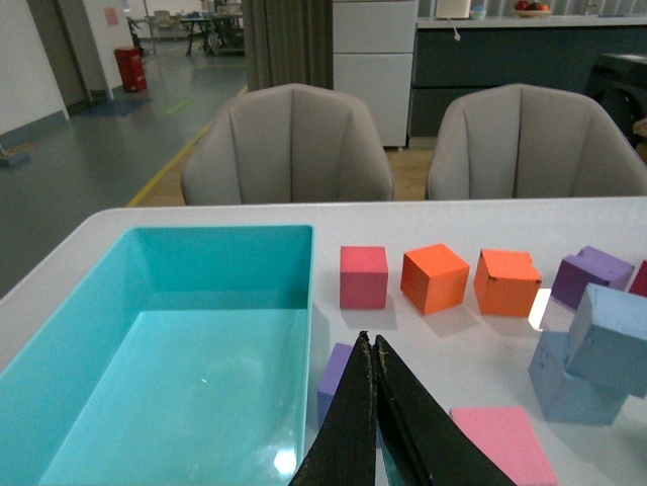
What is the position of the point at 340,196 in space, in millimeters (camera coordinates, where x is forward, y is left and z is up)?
(954, -39, 122)

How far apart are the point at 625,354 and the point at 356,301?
27.7 centimetres

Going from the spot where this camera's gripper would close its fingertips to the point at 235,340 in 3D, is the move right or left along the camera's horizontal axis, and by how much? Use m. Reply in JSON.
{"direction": "left", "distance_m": 0.113}

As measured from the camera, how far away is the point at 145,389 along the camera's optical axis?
421 mm

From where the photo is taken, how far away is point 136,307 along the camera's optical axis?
510 mm

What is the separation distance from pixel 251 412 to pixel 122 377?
15.3 cm

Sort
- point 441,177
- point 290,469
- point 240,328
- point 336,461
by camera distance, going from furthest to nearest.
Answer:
point 441,177 → point 240,328 → point 290,469 → point 336,461

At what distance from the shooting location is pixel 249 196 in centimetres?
98.2

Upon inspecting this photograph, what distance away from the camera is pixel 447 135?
0.886 meters

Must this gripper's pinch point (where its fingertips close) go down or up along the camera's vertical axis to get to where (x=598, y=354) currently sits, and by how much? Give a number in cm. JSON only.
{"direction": "down", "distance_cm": 6.5}

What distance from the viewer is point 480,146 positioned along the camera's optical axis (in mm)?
894

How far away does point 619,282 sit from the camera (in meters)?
0.472

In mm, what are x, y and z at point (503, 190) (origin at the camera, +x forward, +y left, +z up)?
(924, -414, 133)

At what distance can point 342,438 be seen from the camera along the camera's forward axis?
66 mm

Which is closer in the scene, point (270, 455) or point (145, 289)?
point (270, 455)

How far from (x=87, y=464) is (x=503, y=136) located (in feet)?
3.057

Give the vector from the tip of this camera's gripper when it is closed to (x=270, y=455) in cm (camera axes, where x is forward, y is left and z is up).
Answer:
(25.5, 5.6, -16.2)

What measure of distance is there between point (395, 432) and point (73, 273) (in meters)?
0.654

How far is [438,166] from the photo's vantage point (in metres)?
0.863

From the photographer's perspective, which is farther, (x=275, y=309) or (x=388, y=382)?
(x=275, y=309)

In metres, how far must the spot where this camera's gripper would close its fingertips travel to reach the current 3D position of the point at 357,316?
0.412

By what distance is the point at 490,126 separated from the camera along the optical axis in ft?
2.931

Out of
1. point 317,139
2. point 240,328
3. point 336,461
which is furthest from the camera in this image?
point 317,139

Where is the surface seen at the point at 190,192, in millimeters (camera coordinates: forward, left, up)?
(908, 300, 126)

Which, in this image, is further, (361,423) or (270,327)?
(270,327)

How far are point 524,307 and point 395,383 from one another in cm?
46.8

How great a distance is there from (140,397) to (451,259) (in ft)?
1.256
